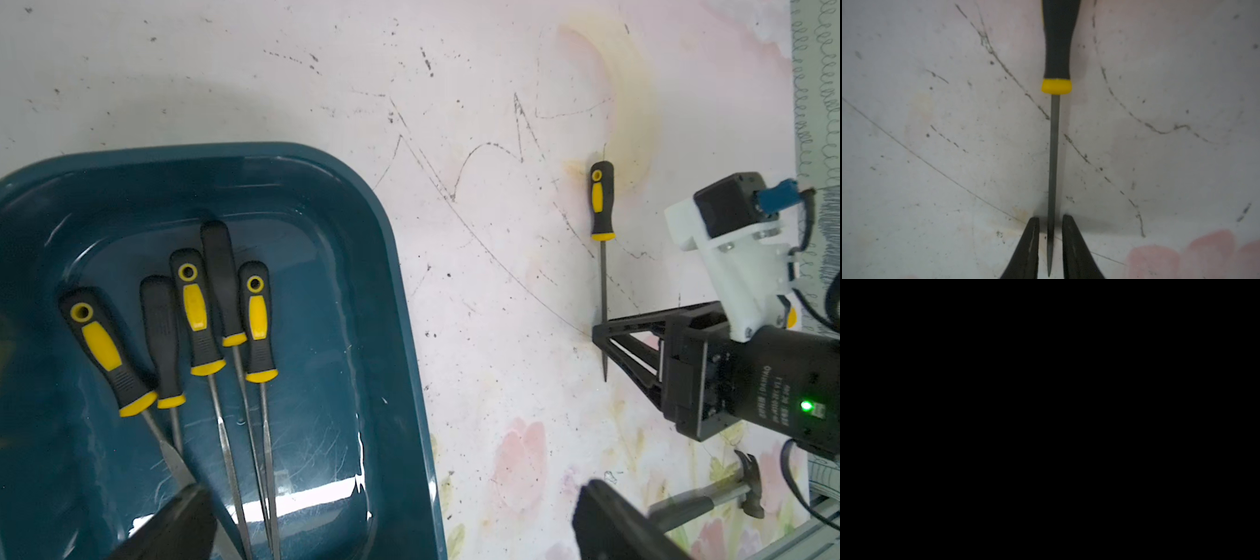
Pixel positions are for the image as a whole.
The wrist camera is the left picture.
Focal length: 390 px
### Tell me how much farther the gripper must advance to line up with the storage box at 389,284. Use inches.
~4.3 inches

